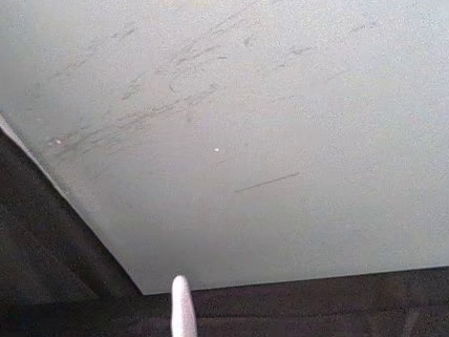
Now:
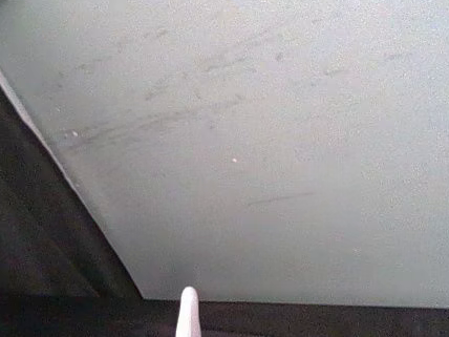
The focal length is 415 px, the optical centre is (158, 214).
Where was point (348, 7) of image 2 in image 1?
out of view
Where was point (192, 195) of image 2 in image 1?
[180, 190]
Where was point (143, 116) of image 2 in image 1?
[122, 116]
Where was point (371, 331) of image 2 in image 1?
[357, 299]
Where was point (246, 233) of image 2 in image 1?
[237, 221]
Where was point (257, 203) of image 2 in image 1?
[244, 189]
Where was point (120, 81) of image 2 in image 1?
[95, 84]
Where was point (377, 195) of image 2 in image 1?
[360, 168]
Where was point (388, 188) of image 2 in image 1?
[370, 160]
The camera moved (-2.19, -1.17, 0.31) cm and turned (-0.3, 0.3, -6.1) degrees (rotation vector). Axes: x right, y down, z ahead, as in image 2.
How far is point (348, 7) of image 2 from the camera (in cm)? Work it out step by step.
Match in image 1: out of view, so can't triangulate
Estimated depth ≈ 51.0 cm
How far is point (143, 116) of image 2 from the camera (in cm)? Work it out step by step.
Match in image 1: (122, 116)
Lens distortion: small
With the camera's turn undone = (122, 116) rotated by (0.3, -0.3, 6.1) degrees = (131, 110)
Parallax in x = 131 - 143 = -12 px
Pixels from centre = 131 - 158 = -27 px
Depth = (focal length × move right - pixels from centre × move ahead) / parallax = (415 × (-2.19) - (-27) × 0.31) / (-12) = (-908.85 - (-8.37)) / (-12) = -900.48 / (-12) = 75.0 cm
